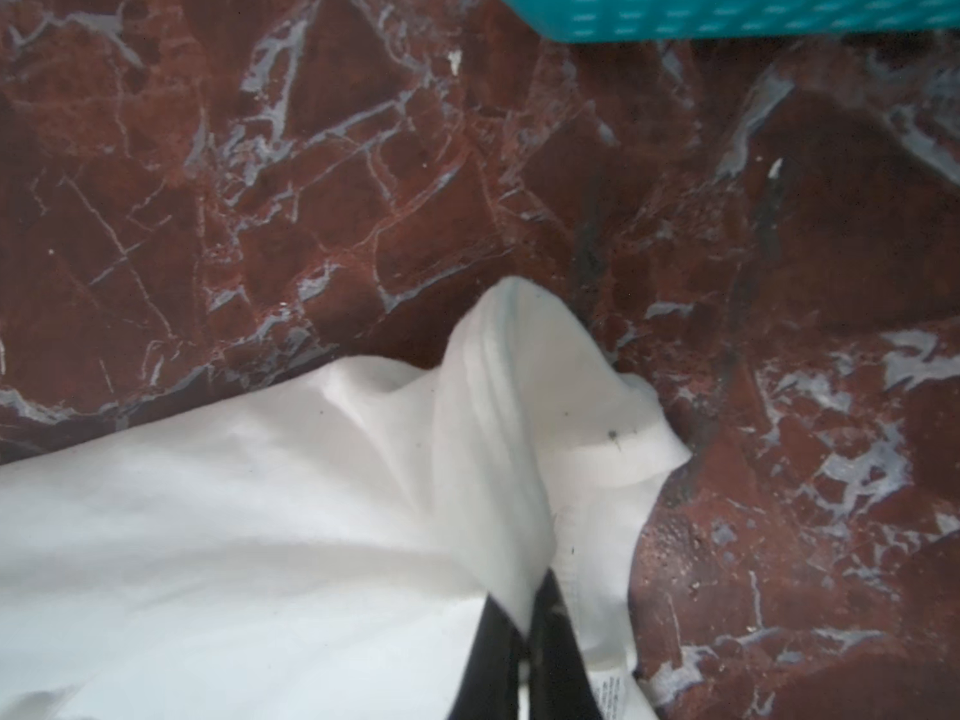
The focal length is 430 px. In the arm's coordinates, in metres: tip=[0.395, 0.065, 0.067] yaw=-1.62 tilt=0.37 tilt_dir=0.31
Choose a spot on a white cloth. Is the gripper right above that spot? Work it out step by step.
White cloth: at (254, 558)
Spot straight below the gripper: (536, 470)
Error right in the picture ≈ -0.096 m
Error up in the picture ≈ -0.027 m
Picture right, in the arm's axes = (cos(yaw), sin(yaw)) = (cos(-1.62), sin(-1.62)) = (-0.049, -0.999)
Picture up, in the arm's axes = (-sin(yaw), cos(yaw)) = (0.999, -0.049)
Move = error right × picture right + error up × picture up = -0.096 × (-0.049, -0.999) + (-0.027) × (0.999, -0.049) = (-0.022, 0.097) m
Target = tip + move = (0.395, 0.065) + (-0.022, 0.097) = (0.373, 0.162) m
Length of the move = √((-0.022)² + 0.097²) = 0.099 m
Lined up (within 0.02 m)? 0.099 ≥ 0.02, so no
